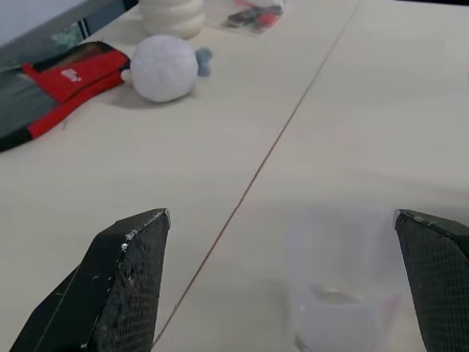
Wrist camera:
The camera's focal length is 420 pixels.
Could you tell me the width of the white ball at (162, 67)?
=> 8 centimetres.
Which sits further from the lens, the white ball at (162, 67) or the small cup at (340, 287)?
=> The white ball.
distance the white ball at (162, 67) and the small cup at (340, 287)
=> 31 centimetres.
